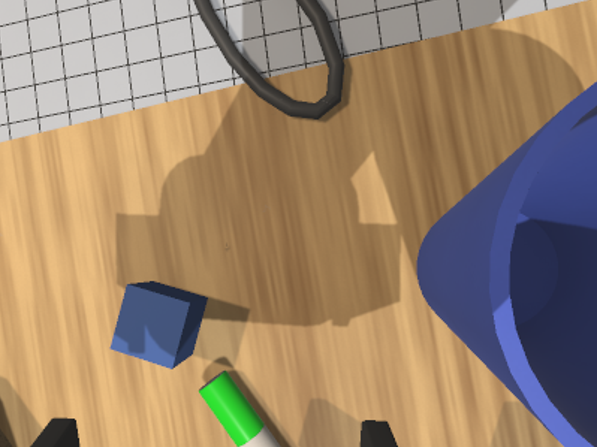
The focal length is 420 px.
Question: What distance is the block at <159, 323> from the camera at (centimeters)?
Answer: Depth: 15.4 centimeters.

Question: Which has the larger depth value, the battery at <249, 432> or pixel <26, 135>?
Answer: Probably pixel <26, 135>.

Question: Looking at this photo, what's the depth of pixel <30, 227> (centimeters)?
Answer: Around 18.7 centimeters.

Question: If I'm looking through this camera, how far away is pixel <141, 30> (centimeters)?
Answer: 19.4 centimeters or so.

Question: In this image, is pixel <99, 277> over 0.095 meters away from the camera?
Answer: yes

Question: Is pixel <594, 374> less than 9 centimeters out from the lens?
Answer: no

